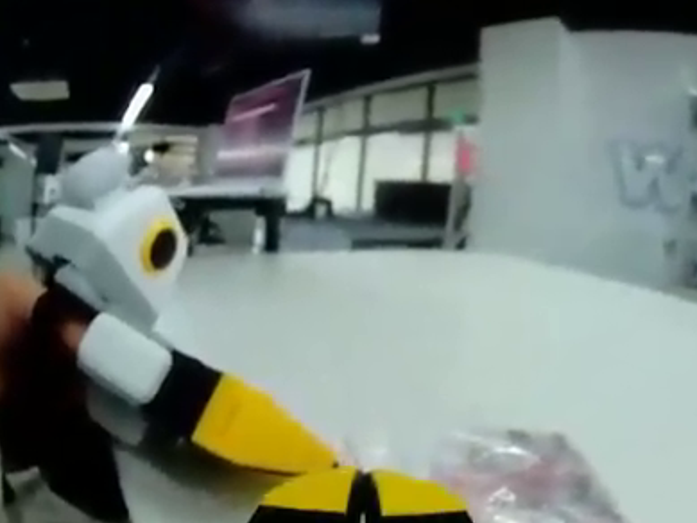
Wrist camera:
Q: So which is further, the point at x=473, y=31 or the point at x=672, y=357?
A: point at x=473, y=31
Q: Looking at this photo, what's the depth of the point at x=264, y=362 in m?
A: 0.259
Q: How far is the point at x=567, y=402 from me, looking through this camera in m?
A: 0.222
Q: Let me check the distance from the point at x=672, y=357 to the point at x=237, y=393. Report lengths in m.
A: 0.462
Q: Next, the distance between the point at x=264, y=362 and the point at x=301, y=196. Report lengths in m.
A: 5.422
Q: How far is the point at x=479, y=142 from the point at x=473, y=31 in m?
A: 1.227
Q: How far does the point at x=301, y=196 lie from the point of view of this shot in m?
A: 5.543
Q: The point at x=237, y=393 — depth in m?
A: 0.122
